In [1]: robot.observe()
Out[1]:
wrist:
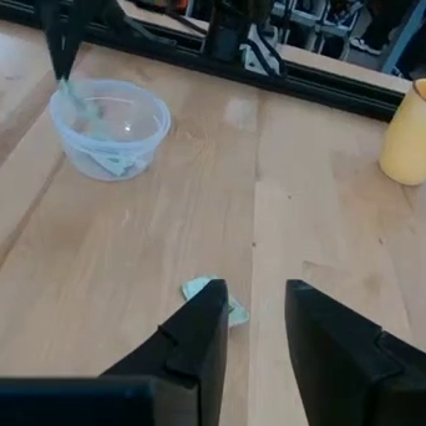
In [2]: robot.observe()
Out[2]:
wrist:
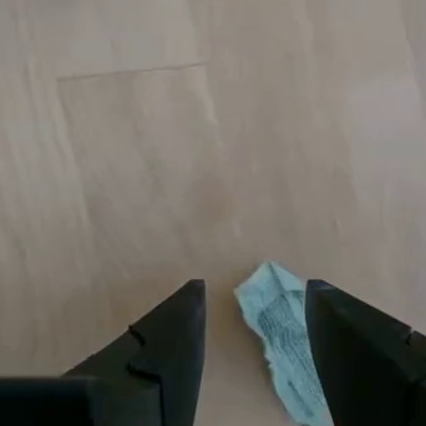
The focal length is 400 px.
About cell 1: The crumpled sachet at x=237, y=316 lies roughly 19.6 cm from the fingertips.
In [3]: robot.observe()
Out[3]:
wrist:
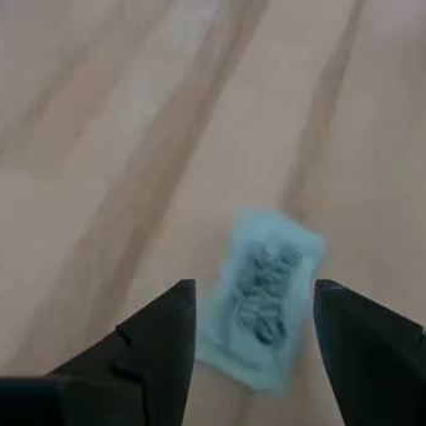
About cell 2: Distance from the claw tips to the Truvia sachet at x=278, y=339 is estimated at 3.1 cm.
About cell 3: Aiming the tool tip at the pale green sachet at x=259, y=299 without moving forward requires 0.3 cm to the right and 0.9 cm down.
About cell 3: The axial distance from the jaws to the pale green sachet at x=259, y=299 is 1.3 cm.
